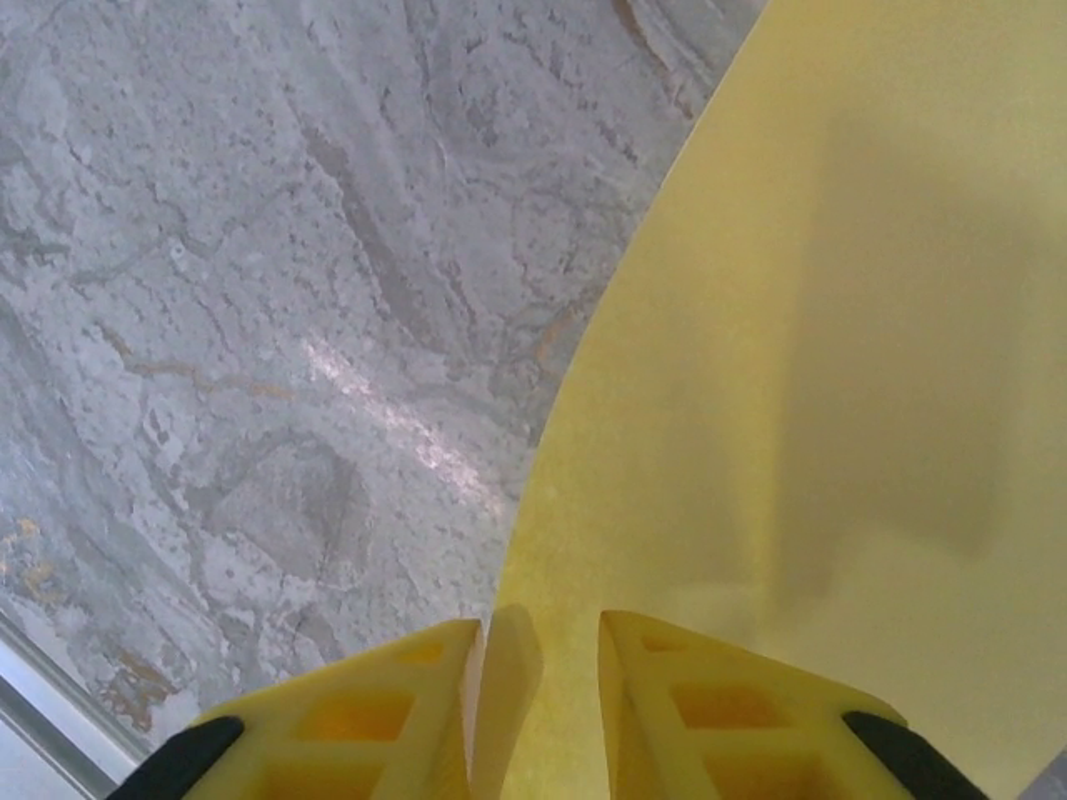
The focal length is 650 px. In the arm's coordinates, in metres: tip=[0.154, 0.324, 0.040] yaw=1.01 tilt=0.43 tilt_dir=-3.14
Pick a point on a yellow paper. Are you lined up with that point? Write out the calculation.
Yellow paper: pixel (802, 457)
Where the gripper would land: (573, 587)
Gap right in the image ≈ 0.038 m
Gap up in the image ≈ 0.024 m
Image right, in the arm's axes = (cos(yaw), sin(yaw)) = (cos(1.01), sin(1.01)) = (0.532, 0.847)
Image up, in the arm's axes = (-sin(yaw), cos(yaw)) = (-0.847, 0.532)
Move = gap right · image right + gap up · image up = 0.038 · (0.532, 0.847) + 0.024 · (-0.847, 0.532) = (0.000, 0.045) m
Goal = tip + move = (0.154, 0.324) + (0.000, 0.045) = (0.154, 0.369) m
Length of the move = √(0.000² + 0.045²) = 0.045 m
Lined up (within 0.02 m)? 0.045 ≥ 0.02, so no
